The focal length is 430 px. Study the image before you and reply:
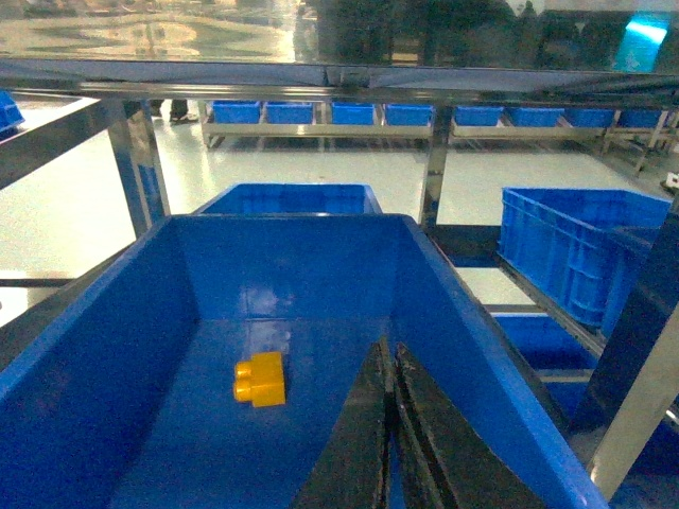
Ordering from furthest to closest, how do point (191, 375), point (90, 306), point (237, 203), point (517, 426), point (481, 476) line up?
point (237, 203) → point (191, 375) → point (90, 306) → point (517, 426) → point (481, 476)

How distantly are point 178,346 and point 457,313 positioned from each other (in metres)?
0.375

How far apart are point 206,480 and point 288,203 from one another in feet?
2.300

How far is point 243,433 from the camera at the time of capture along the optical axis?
458mm

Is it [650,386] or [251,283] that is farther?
[251,283]

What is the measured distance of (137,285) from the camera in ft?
1.517

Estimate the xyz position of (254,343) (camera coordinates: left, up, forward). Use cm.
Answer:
(13.2, -11.1, 60.3)

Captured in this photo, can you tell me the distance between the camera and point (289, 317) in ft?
2.156

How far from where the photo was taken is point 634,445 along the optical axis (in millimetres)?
330

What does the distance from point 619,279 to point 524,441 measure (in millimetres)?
451

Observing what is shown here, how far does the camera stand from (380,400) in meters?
0.079

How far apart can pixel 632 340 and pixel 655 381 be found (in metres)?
0.032

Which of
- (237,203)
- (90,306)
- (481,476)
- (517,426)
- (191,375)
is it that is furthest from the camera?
(237,203)

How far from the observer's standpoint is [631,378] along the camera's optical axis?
0.980 feet

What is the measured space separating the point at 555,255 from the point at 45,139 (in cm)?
88.1

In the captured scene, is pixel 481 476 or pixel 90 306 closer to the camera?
pixel 481 476

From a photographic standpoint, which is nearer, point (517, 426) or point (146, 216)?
point (517, 426)

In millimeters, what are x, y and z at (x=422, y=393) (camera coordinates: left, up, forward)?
(-14, -24, 79)

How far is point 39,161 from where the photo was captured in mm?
677

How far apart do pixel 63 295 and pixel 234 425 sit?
1.305ft

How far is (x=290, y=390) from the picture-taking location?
0.517 meters

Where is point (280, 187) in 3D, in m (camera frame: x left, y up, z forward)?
(0.157, 0.179, 1.004)

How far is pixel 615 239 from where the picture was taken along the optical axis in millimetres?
581
